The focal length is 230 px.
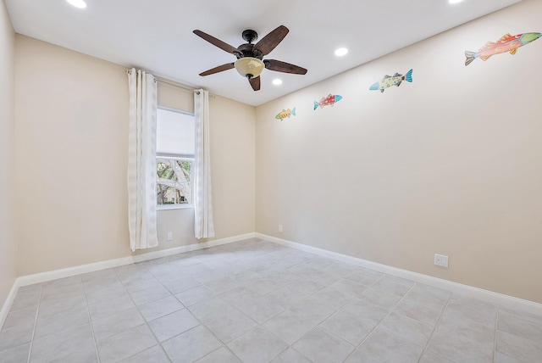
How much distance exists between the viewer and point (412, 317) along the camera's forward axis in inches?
81.0

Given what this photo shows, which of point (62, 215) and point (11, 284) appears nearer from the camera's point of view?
point (11, 284)

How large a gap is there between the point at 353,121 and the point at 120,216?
145 inches

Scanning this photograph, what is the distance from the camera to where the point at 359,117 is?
10.9ft

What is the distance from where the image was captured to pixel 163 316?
207 centimetres

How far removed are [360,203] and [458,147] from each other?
131 cm

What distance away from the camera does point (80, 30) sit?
2578 millimetres

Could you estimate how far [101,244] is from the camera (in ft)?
10.5

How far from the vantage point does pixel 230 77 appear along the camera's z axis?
368 centimetres

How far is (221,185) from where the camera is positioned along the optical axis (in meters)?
4.54

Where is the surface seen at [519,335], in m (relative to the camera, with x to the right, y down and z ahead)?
(1.97, 1.22, 1.81)

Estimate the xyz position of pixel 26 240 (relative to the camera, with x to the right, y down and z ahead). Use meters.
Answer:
(-2.87, 0.69, 2.69)

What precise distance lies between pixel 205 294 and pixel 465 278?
9.21ft

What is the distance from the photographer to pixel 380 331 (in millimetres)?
1873

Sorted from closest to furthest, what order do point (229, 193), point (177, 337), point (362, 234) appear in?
point (177, 337) → point (362, 234) → point (229, 193)

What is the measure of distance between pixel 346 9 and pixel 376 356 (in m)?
3.00

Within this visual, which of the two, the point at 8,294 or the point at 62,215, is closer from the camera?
the point at 8,294

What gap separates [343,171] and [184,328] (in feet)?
9.20

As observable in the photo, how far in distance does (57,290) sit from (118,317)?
1131 millimetres

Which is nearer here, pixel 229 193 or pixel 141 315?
pixel 141 315

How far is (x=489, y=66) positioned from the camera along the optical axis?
2312 mm

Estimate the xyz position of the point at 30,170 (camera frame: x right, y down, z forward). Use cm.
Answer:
(-285, -13, 271)

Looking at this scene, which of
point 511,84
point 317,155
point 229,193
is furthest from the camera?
point 229,193
